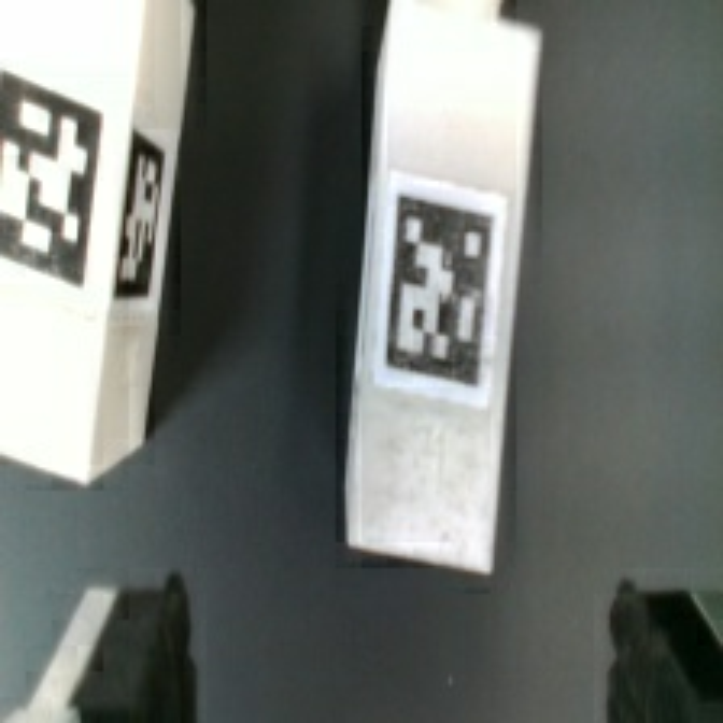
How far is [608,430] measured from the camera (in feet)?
0.45

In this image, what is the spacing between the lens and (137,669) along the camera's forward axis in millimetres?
68

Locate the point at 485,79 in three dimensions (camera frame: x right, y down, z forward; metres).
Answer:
(0.023, -0.031, 0.100)

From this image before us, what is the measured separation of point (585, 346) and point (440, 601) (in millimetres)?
54

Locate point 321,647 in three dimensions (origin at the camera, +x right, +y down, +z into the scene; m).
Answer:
(-0.012, 0.043, 0.135)

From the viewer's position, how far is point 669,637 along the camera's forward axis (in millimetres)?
72

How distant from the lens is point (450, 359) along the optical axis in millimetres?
103

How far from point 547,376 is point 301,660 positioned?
0.08 meters

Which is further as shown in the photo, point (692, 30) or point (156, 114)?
point (692, 30)

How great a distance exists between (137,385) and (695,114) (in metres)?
0.15

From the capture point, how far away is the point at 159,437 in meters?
0.13

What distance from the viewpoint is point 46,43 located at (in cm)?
9.3

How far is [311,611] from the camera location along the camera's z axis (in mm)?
134

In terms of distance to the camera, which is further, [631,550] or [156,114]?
[631,550]

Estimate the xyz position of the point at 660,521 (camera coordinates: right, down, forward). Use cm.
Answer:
(8.0, 2.6, 14.0)

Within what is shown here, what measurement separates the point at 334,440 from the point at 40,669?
0.08 metres

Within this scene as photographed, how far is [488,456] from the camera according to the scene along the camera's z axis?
104 mm

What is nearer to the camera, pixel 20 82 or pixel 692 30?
pixel 20 82

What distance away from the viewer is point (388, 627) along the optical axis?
13.6cm

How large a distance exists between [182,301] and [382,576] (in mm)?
65

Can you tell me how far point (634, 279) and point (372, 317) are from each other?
0.256 ft
